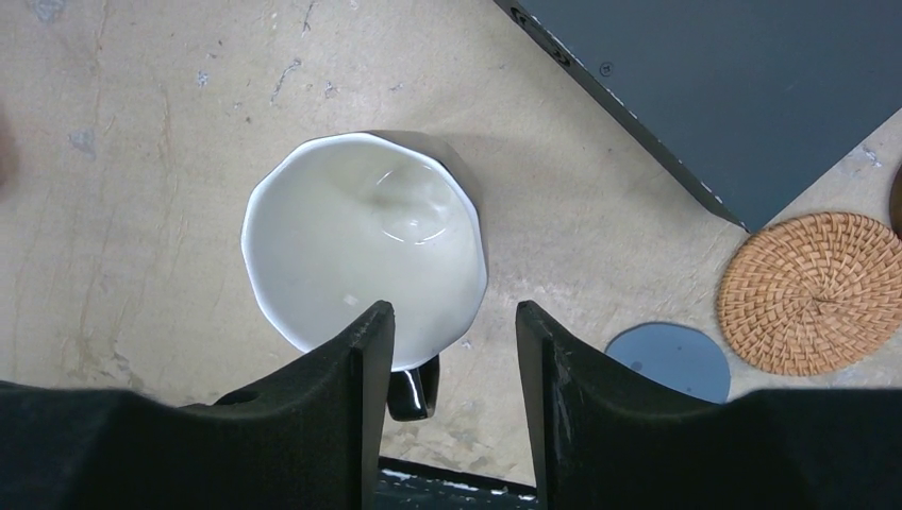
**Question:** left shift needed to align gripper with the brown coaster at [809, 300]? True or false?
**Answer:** false

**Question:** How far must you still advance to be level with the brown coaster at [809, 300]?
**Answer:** 60 millimetres

